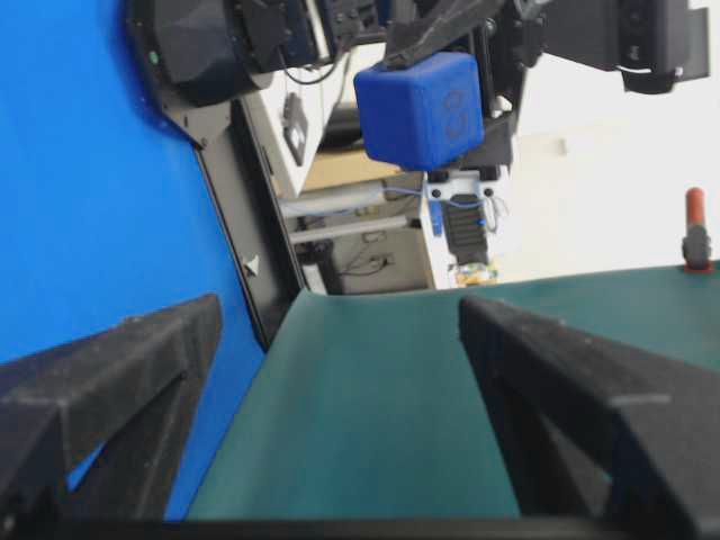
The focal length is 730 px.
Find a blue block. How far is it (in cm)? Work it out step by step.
Location: (421, 111)
Endpoints: (361, 124), (480, 104)
Size in pixels = √((480 − 361)² + (124 − 104)²) = 121 px
True size ≈ 5.2 cm
Distance = focal length × true size / size in pixels = 730 × 5.2 / 121 = 31.4 cm
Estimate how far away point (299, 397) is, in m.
0.798
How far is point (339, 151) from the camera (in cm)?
248.9
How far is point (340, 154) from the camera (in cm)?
247.5
